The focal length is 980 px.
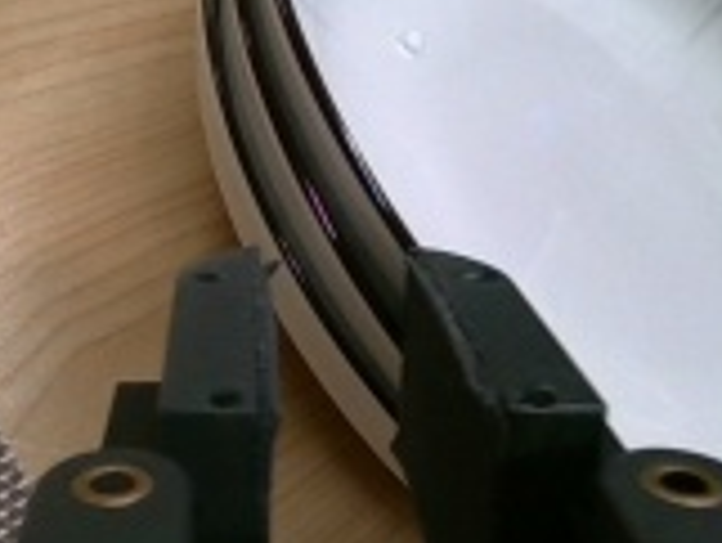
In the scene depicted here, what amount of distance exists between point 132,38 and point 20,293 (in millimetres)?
60

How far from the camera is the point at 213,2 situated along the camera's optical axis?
0.425ft

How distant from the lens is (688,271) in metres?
0.205

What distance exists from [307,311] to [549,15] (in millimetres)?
126

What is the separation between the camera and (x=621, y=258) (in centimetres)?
19.6

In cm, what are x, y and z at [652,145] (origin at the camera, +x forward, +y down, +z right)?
(21.9, -2.7, 6.2)

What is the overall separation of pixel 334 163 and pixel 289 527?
6.2 cm

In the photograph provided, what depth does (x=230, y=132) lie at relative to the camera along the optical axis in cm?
13.0

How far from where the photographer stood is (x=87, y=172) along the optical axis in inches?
5.98

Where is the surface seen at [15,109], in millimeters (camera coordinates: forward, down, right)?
(150, -26, -55)

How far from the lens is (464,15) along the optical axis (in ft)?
0.649

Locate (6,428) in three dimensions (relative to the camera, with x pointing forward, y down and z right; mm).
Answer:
(123, 21, -47)

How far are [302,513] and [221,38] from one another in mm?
69

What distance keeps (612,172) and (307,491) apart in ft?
0.329

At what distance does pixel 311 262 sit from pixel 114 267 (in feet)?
0.158

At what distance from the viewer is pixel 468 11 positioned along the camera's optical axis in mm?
199

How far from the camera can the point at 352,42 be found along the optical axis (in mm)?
174

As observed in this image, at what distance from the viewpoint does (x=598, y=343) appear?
17.9 centimetres
